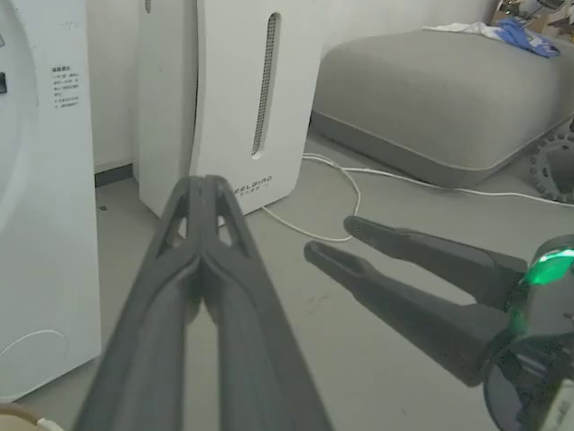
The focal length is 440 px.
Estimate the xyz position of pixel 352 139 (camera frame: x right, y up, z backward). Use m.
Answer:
(0.194, 0.233, -1.385)

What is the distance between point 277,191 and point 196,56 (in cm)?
42.5

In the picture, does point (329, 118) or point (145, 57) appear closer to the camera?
point (145, 57)

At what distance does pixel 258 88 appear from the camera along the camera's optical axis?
0.88 m

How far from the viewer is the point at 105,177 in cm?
110.2

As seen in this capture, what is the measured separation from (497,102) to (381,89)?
286 millimetres

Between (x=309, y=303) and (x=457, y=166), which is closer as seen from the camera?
(x=309, y=303)

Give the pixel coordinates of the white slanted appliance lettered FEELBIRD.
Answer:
(237, 30)

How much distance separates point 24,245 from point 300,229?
2.298ft

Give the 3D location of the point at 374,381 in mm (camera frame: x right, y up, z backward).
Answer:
(140, -274, -799)

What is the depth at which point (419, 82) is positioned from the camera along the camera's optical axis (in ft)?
3.99

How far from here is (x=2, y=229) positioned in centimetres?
46.0

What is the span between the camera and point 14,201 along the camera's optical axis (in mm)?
459

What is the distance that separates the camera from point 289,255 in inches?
40.40

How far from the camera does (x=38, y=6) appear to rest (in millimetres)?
372

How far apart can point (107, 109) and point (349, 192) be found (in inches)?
27.65

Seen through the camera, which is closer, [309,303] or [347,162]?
[309,303]

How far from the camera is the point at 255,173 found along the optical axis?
102.3cm
